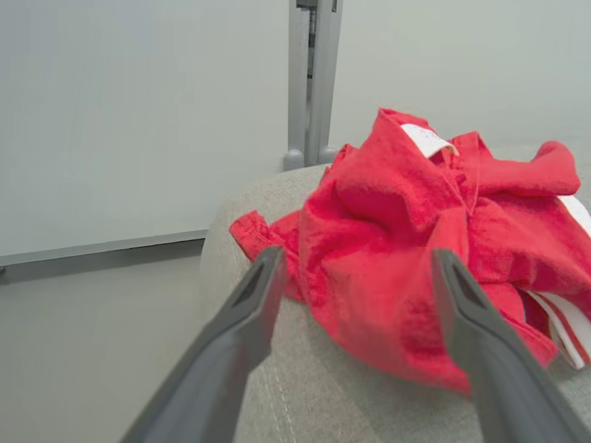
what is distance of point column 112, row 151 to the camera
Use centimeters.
60.9 centimeters
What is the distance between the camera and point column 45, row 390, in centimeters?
55.2 centimeters
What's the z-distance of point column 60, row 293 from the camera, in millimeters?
695 millimeters
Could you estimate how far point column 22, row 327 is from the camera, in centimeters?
63.9 centimeters
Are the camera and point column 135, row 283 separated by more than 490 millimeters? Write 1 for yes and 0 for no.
1
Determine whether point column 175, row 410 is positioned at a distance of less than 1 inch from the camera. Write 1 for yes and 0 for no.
0
